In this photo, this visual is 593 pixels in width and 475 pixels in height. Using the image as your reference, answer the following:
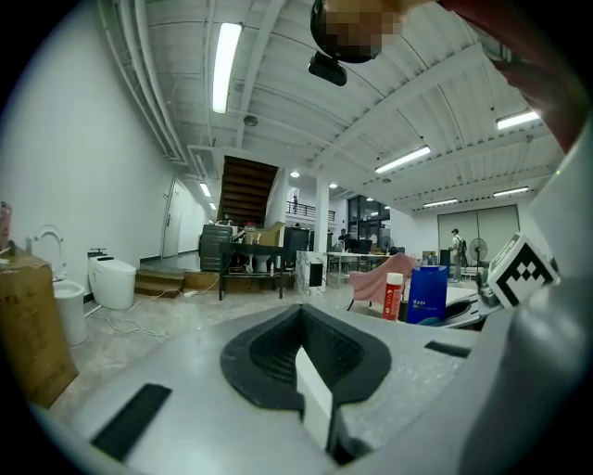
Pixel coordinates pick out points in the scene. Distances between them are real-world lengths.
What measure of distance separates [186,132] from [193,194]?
2935 mm

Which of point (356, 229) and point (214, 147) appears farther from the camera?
point (356, 229)

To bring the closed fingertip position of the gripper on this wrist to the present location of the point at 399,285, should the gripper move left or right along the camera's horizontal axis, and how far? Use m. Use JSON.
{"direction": "right", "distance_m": 0.362}

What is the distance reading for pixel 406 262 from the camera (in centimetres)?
124.0

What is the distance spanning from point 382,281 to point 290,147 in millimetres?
2918

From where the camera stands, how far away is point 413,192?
381.5 centimetres

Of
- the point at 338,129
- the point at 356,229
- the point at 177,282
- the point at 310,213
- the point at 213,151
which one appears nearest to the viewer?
the point at 177,282

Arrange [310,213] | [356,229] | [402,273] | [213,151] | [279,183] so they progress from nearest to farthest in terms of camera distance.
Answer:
[402,273] < [213,151] < [279,183] < [356,229] < [310,213]

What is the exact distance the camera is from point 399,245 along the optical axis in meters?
5.709

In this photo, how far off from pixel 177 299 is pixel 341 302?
248.5 centimetres

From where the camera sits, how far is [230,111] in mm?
1690

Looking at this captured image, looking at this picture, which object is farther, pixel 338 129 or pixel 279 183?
pixel 279 183

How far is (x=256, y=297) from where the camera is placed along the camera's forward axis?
2120 mm

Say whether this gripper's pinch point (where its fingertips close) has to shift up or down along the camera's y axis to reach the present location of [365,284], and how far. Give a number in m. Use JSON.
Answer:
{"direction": "down", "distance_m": 0.560}

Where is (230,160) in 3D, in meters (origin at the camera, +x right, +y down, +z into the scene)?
(-1.526, -1.686, 2.815)

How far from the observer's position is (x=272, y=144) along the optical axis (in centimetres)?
260.5

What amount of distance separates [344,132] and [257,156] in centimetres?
176.7

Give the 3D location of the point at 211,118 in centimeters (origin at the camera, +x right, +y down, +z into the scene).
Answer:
(-146.7, -198.8, 177.4)

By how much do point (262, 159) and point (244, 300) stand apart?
8.977 feet

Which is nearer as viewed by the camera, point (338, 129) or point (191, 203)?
point (338, 129)

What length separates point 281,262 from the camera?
7.298 ft

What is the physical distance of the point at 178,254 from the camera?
366.6 centimetres

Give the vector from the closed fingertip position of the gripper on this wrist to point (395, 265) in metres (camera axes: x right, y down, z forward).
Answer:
(1.019, 0.284, 1.161)

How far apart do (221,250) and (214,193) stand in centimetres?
383.1

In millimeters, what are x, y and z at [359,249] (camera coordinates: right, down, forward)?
(2452, 605, 5157)

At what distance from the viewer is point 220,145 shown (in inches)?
99.42

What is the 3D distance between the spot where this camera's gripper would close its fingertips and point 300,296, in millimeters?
2485
